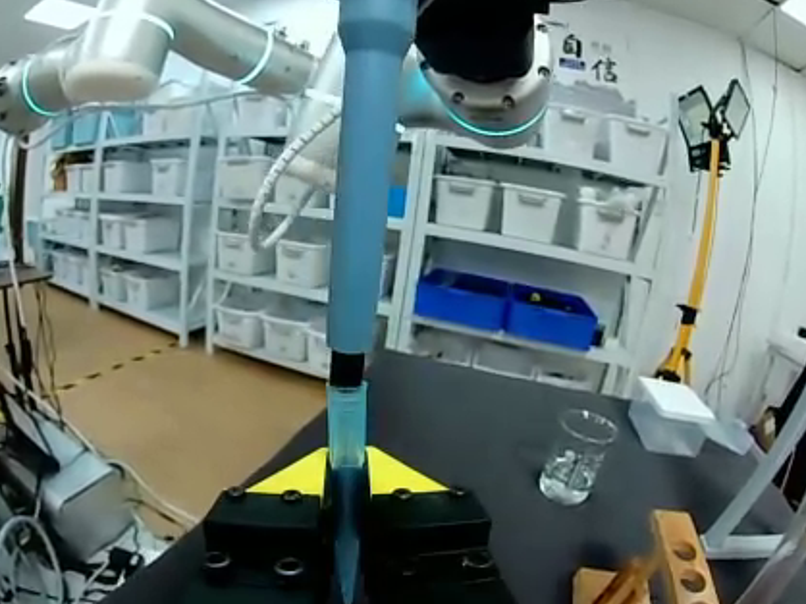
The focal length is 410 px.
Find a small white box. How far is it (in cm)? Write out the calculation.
Pixel: (463, 199)
Edge pixels: (435, 199), (493, 206)
Apparent size = √((493 − 435)² + (206 − 199)²) = 58 px
Real size ≈ 26.9 cm
Distance = focal length × real size ÷ apparent size = 410 × 26.9 ÷ 58 = 190.2 cm
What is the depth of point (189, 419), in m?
1.72
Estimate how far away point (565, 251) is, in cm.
158.4
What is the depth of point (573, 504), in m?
0.33
